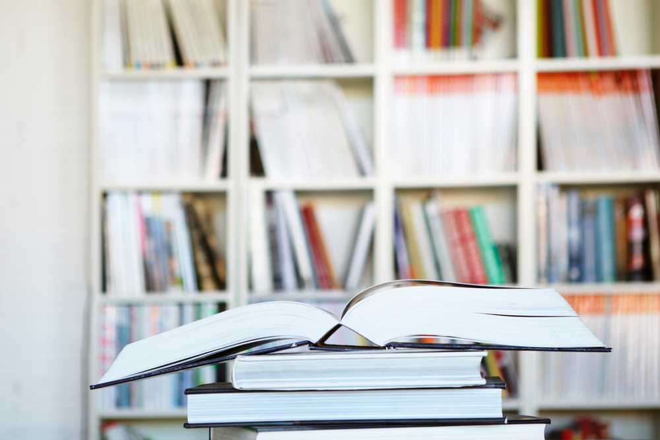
(1) Would a 2 centimetres slot accommodate the blue book spine at (121,345) widthwise?
Solution: no
(2) How long is the blue book spine at (121,345) from one end to the other? In cm, please. Roughly is fine. Say it as you would aloud.
Solution: twenty-five centimetres
(3) Order the closed book at (391,430) and the blue book spine at (121,345) by distance to the camera: which is closest?
Solution: the closed book
(4) I want to know how far the horizontal shelf board at (164,298) is from the camera. In cm, please. Roughly is fine. Say it as you would aloud.
Solution: one hundred seventy-three centimetres
